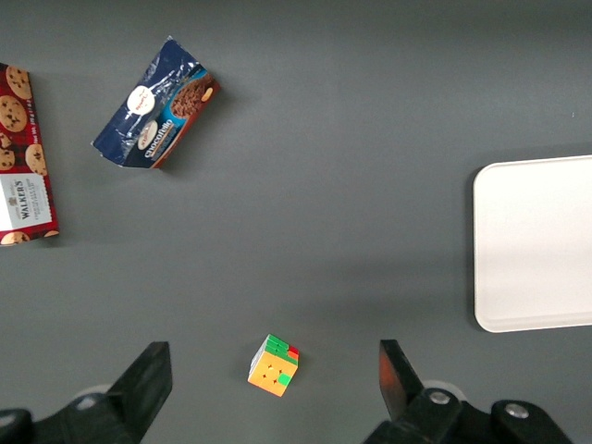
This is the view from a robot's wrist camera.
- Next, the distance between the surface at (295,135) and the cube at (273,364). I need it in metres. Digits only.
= 0.338
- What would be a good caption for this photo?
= Snacks and a puzzle toy wait on a grey surface within view of a gripper.
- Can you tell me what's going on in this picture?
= A robot's dark gripper fingers are seen over a grey surface holding two cookie boxes, a small colourful puzzle cube and a pale rounded tray-like object.
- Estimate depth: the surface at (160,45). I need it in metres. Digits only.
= 0.512
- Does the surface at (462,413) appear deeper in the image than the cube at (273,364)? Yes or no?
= no
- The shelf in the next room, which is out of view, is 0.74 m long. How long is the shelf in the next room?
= 0.74 m
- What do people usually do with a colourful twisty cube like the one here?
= Solve it as a puzzle
